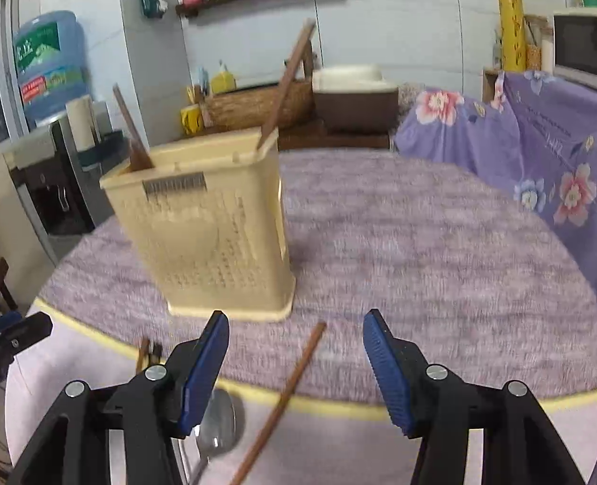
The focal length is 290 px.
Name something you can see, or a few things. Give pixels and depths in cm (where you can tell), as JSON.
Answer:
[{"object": "purple floral cloth", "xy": [581, 162]}, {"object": "blue water bottle", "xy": [51, 67]}, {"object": "mottled purple cloth", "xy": [414, 243], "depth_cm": 32.9}]

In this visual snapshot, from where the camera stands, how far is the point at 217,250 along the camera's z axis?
22.2 centimetres

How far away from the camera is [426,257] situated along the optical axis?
1.011 ft

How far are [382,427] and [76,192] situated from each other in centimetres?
103.0

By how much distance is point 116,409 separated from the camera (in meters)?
0.060

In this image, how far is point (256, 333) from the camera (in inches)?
10.08

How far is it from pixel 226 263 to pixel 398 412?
0.184 metres

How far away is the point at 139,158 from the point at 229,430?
23.9 centimetres

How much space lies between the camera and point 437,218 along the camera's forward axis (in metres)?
0.366

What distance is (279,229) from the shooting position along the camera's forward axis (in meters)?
0.250

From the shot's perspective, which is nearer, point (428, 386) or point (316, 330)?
point (428, 386)

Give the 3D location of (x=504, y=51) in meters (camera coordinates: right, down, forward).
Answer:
(0.752, -0.691, 0.687)

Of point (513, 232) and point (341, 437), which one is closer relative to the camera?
point (341, 437)

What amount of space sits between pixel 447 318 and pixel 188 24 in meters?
1.406

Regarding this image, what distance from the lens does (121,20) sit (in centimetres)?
62.8

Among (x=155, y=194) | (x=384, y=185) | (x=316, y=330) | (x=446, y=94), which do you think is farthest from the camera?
(x=446, y=94)

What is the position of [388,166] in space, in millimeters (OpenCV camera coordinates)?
(169, -144, 521)

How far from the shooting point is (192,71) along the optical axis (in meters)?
1.093
